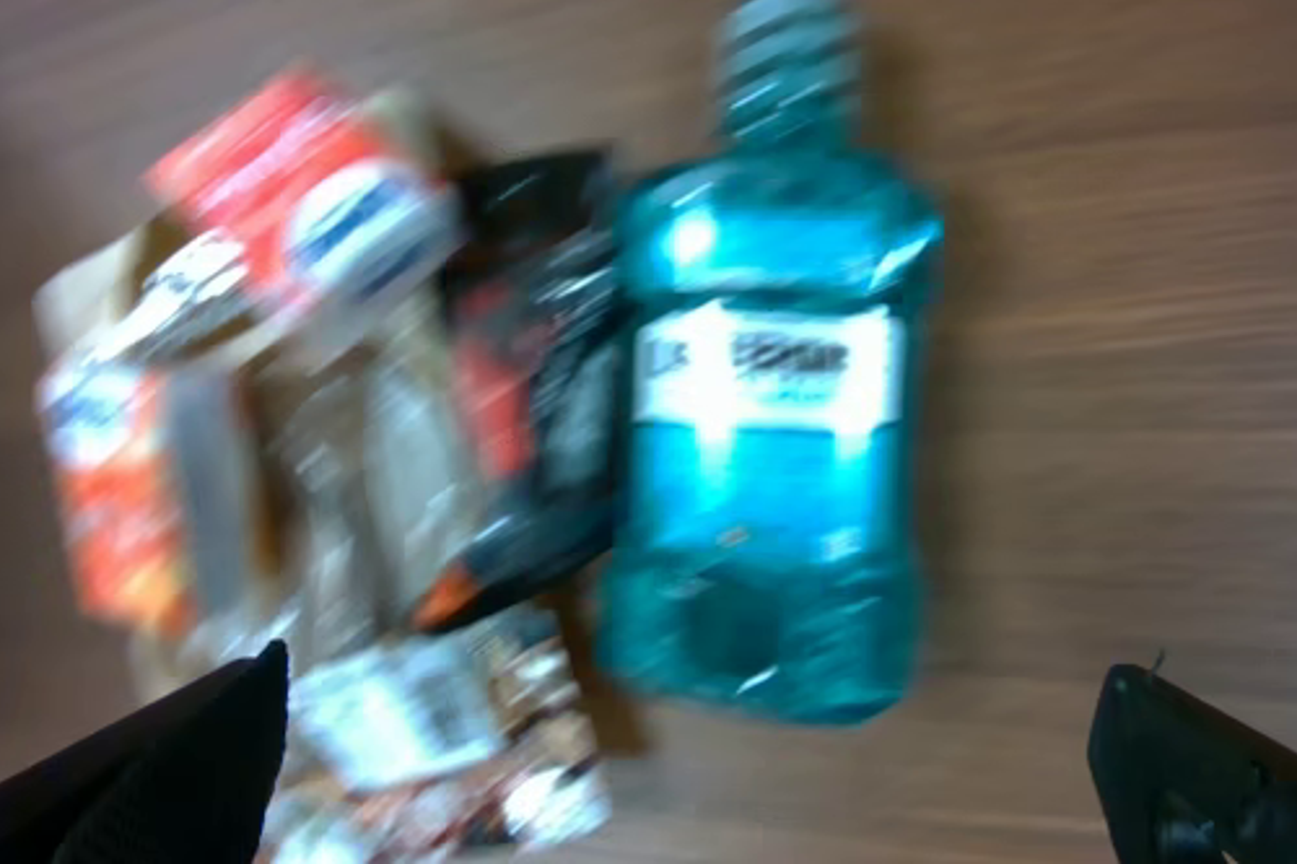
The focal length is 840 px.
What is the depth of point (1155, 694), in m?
0.084
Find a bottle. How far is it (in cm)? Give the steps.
Location: (779, 232)
Edges: (634, 343), (919, 354)
Apparent size = √((919 − 634)² + (354 − 343)²) = 285 px
True size ≈ 6.9 cm
Distance from the camera = focal length × true size / apparent size = 840 × 6.9 / 285 = 20.3 cm
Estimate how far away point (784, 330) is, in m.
0.195
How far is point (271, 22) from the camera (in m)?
0.282
